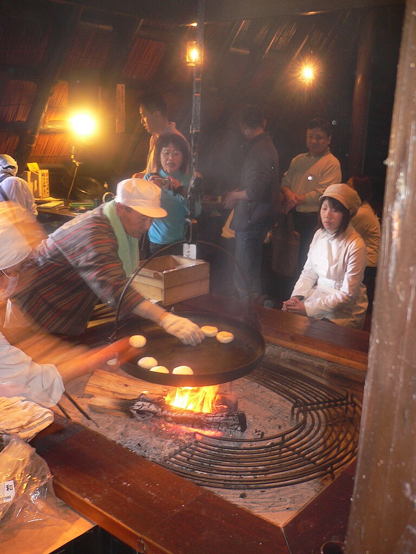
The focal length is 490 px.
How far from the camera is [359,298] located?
3635mm

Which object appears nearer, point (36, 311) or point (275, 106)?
point (36, 311)

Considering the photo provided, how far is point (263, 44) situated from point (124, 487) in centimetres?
715

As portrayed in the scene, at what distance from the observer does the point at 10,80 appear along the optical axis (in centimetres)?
609

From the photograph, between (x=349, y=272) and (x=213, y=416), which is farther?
(x=349, y=272)

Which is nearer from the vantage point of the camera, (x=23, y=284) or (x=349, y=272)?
(x=23, y=284)

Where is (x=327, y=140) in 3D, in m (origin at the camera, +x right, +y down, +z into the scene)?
(1.17, -1.33, 4.76)

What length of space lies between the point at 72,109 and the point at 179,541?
259 inches

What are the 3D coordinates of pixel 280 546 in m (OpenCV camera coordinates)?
(0.20, 0.75, 1.36)

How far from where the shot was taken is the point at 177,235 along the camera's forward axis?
15.5 ft

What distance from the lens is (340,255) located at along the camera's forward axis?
11.8 feet

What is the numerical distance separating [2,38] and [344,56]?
4.52 metres

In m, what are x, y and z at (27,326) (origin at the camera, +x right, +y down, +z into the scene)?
(-1.04, 0.28, 2.81)

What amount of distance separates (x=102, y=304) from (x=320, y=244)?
5.52ft

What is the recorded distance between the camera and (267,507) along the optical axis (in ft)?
5.50

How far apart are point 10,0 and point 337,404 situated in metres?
5.71

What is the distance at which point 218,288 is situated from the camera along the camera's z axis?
5910 mm

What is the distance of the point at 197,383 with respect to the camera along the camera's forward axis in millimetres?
1979

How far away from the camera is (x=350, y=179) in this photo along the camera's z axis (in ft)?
15.3

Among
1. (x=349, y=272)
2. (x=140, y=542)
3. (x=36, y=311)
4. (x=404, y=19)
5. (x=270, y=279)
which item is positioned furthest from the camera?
(x=270, y=279)

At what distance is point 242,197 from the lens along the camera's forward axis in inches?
188

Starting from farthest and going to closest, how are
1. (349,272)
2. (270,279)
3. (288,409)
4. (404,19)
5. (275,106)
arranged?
(275,106) → (270,279) → (349,272) → (288,409) → (404,19)

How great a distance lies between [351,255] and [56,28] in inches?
186
